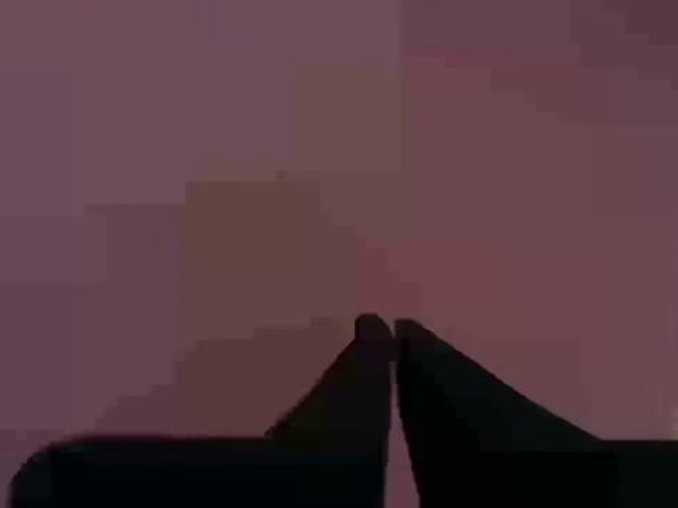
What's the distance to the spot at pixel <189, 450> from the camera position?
3.4 centimeters

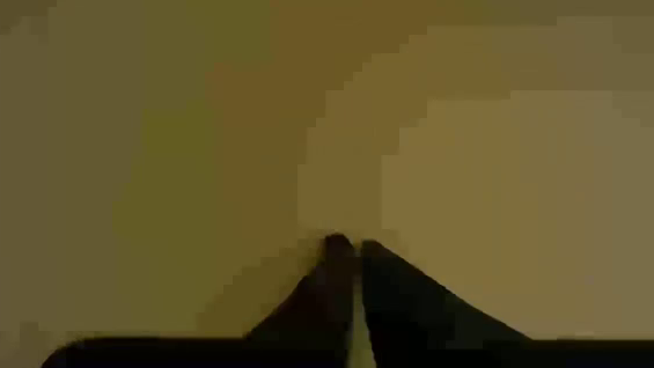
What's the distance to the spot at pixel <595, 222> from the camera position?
12.0 centimeters

